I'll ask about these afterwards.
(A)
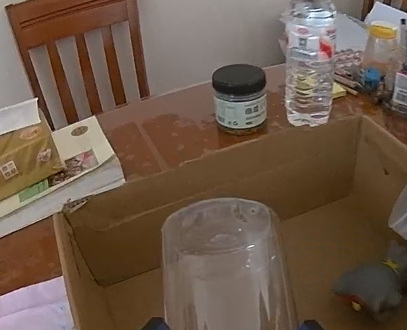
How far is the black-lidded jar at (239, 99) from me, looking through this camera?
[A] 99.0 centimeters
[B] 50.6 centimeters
B

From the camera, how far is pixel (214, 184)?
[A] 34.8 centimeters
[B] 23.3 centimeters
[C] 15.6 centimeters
A

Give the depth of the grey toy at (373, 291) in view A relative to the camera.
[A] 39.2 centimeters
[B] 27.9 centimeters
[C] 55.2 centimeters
B

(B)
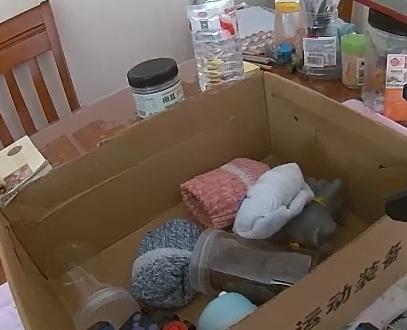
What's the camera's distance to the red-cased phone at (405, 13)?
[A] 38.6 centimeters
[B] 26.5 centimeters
A

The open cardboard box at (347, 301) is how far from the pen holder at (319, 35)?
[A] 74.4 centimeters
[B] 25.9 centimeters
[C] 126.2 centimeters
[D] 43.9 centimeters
D

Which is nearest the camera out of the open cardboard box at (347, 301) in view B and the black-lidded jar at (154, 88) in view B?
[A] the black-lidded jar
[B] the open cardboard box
B

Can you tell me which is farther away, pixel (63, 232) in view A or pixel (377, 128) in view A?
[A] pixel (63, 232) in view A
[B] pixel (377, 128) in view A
B

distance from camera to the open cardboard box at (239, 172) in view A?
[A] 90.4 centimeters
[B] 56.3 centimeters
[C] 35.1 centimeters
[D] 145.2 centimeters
C

